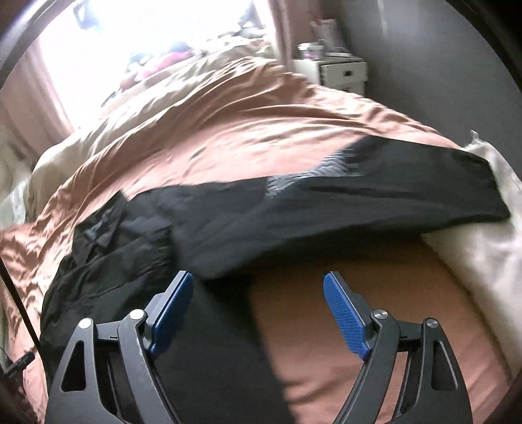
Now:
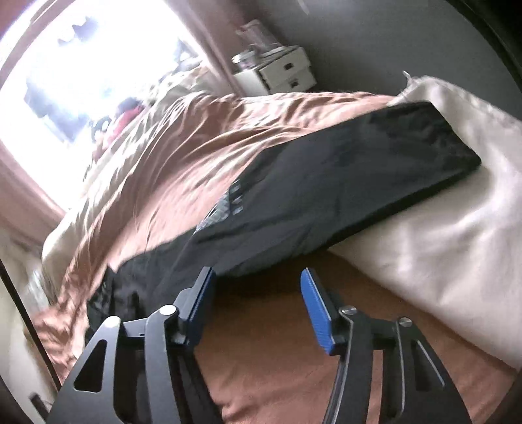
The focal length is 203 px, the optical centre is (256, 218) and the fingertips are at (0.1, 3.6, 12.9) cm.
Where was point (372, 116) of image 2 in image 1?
[453, 152]
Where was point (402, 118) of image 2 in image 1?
[472, 164]
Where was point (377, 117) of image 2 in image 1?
[456, 155]
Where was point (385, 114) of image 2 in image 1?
[462, 155]
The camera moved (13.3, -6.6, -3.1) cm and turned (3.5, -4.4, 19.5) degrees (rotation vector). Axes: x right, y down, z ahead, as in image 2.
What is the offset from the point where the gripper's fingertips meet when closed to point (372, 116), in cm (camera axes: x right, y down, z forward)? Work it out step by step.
In image 1: (453, 152)
Lens distortion: too large to triangulate
Depth ~ 20.0 cm
Right of the camera ~ 14.4 cm
Down from the camera ~ -12.7 cm
From the fingertips = (right, down, depth) - fingertips = (14.4, -12.7, 20.0) - (0.1, 3.6, 12.9) = (14.3, -16.3, 7.1) cm
Would the fingertips close on that exact spot? no
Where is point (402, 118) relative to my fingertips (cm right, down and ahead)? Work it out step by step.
In image 1: (472, 164)
Lens distortion: too large to triangulate
Depth ~ 17.6 cm
Right of the camera ~ 17.5 cm
Down from the camera ~ -12.0 cm
From the fingertips = (right, down, depth) - fingertips = (17.5, -12.0, 17.6) - (0.1, 3.6, 12.9) = (17.4, -15.6, 4.7) cm
Would the fingertips close on that exact spot? no
